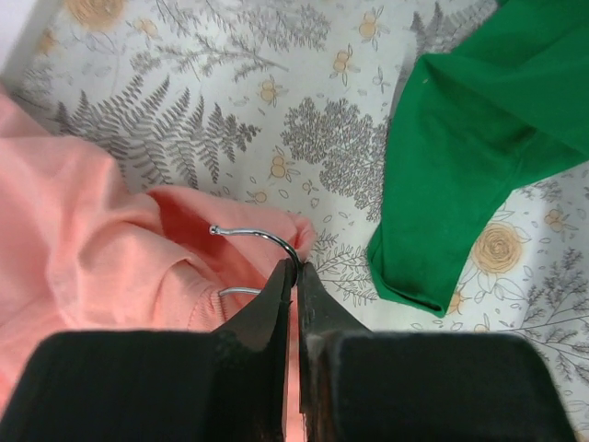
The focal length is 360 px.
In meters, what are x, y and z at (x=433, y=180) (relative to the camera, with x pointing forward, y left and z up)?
(0.257, -0.097, 0.032)

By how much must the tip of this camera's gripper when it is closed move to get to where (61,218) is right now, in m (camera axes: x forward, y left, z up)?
(0.036, 0.122, 0.022)

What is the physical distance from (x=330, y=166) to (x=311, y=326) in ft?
0.678

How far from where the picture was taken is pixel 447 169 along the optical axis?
10.11 inches

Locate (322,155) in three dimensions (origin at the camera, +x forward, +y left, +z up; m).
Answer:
(0.278, -0.019, 0.054)

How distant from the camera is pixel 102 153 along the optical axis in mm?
205

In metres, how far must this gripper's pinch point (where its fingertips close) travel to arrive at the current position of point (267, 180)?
0.140

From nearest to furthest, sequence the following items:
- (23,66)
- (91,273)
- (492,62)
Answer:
(91,273), (492,62), (23,66)

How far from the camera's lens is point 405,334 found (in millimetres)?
34

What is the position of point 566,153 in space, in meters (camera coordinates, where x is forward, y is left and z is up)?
(0.270, -0.204, 0.055)

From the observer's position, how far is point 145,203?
0.197m

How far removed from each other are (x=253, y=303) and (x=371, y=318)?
19.2 centimetres

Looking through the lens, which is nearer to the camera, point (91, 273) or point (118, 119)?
point (91, 273)

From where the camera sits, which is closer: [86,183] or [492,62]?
[86,183]

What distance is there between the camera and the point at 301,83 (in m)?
0.280

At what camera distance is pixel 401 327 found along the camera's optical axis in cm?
27.5

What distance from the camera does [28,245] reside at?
0.710ft

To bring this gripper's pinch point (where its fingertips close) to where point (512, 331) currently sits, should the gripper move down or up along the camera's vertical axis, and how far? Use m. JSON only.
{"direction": "down", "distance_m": 0.063}

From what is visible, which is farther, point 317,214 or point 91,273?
point 317,214

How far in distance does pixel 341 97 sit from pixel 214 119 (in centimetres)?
10.0

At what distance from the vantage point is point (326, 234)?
0.276m

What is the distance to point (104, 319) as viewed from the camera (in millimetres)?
173

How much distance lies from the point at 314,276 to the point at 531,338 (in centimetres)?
23.9

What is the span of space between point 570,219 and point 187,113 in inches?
12.25

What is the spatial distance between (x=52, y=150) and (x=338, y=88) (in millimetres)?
198

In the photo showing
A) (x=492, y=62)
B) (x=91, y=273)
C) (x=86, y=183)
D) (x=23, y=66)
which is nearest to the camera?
(x=91, y=273)

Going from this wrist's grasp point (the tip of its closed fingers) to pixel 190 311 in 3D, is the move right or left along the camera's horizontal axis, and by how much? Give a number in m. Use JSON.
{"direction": "left", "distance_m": 0.048}
